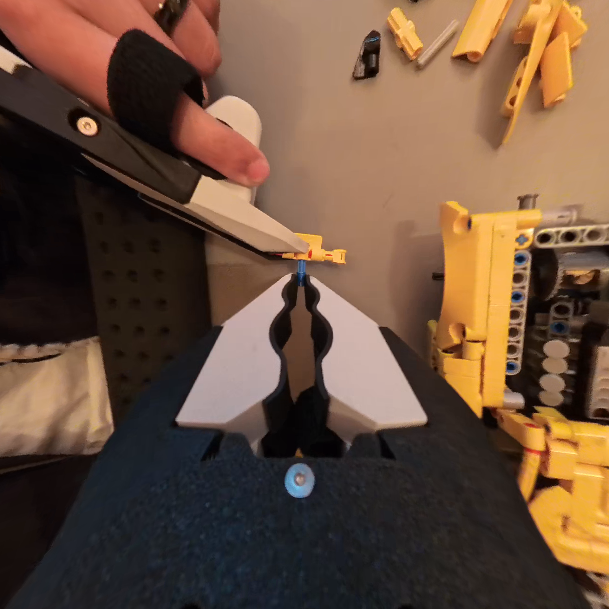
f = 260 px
distance camera to point x=10, y=606: 0.040 meters
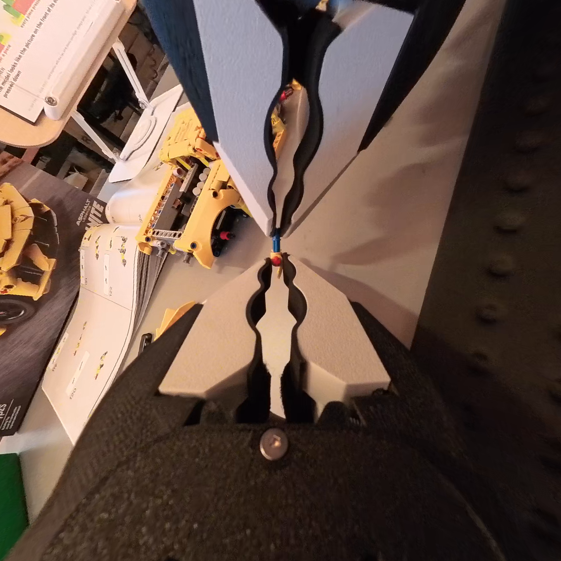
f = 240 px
distance camera to point x=218, y=138: 0.091 meters
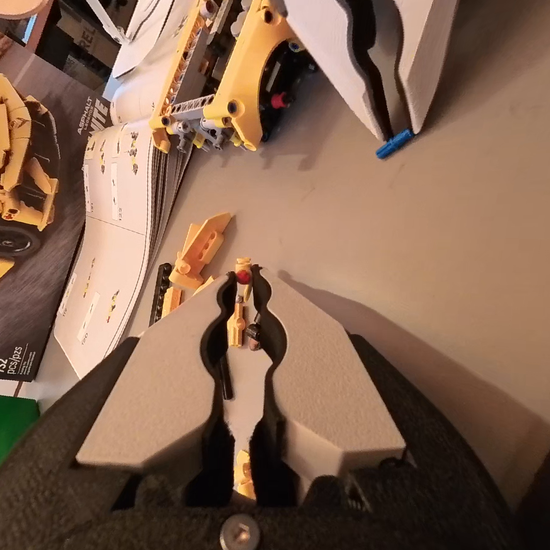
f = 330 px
distance camera to point x=40, y=23: 1.281 meters
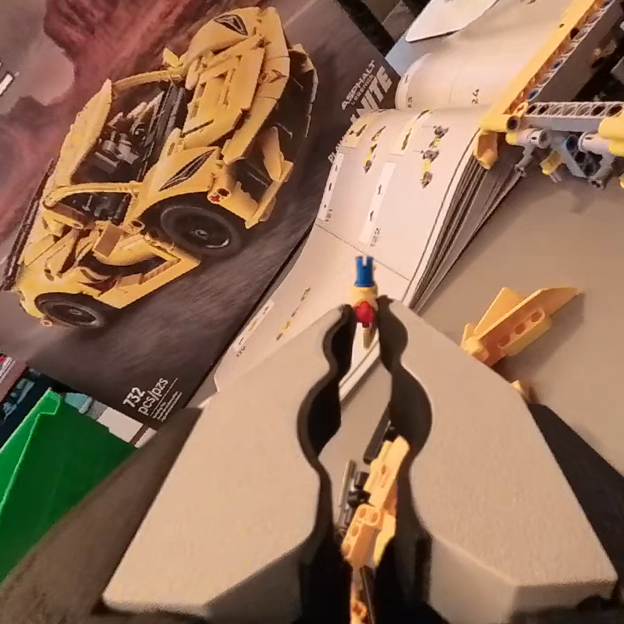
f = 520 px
distance camera to point x=327, y=381: 0.102 meters
